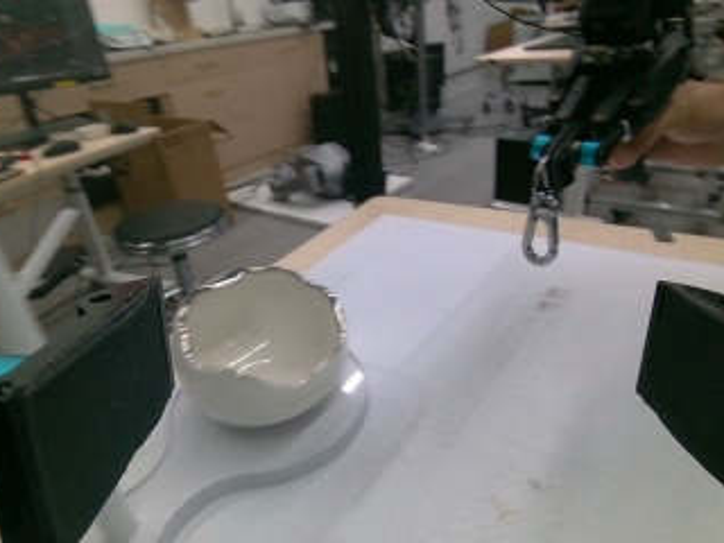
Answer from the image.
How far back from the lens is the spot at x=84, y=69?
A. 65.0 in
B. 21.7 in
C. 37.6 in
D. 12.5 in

A

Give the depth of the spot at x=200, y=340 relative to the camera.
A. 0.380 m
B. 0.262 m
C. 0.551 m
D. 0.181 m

A

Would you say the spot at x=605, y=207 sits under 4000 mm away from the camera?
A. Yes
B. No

A

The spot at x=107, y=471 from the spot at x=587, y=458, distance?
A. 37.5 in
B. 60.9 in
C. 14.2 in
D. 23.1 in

C

